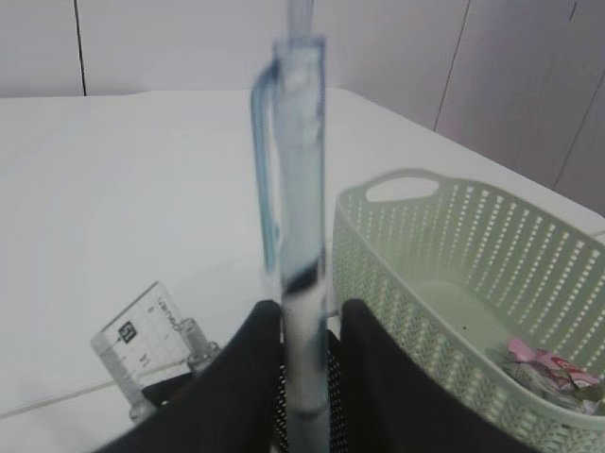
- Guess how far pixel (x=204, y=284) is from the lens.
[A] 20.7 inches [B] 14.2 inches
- B
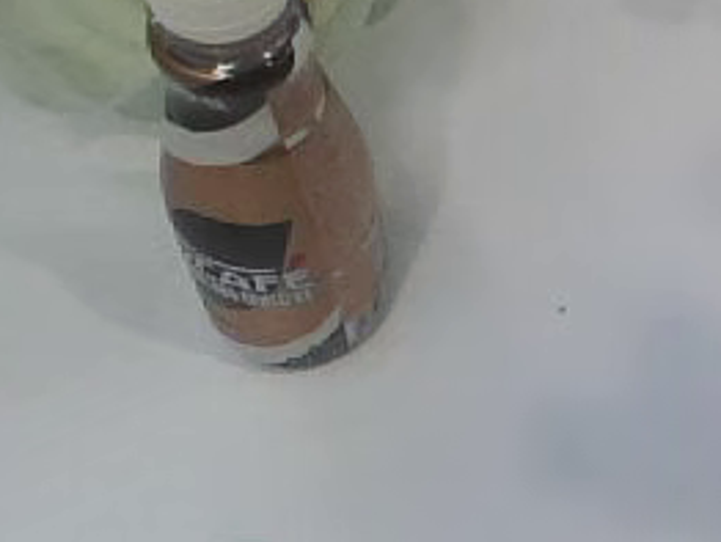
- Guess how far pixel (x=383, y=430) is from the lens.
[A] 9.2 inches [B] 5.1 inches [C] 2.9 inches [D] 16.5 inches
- D
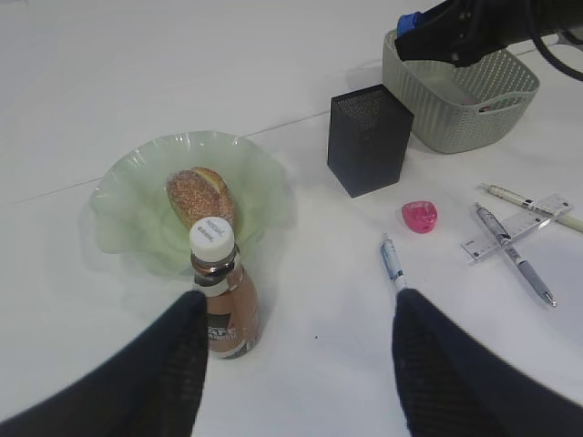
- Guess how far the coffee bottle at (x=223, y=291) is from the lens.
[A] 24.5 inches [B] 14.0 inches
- B
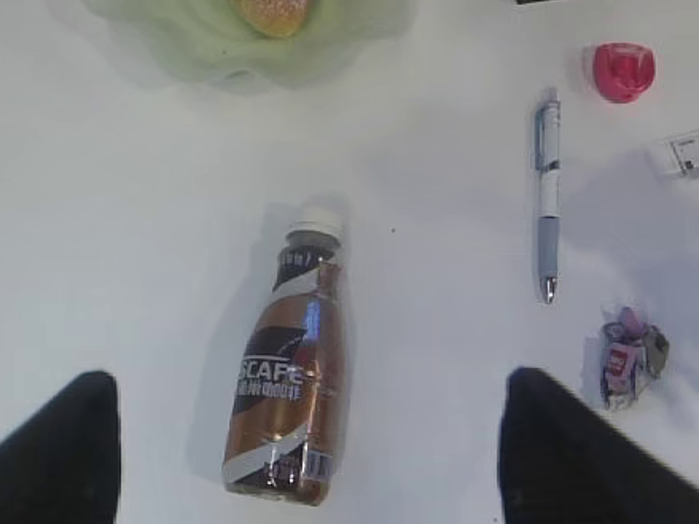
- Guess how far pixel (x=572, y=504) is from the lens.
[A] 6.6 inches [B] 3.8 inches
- B
